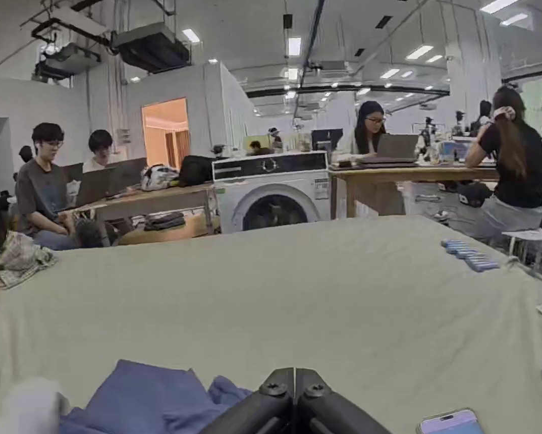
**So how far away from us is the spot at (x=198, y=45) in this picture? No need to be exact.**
6.8 m

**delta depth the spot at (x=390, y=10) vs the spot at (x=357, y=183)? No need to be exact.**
4.7 m

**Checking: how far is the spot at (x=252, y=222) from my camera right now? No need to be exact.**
1.5 m

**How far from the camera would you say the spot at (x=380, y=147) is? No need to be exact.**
1.7 m

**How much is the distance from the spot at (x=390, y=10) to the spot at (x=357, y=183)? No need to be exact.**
7.8 m

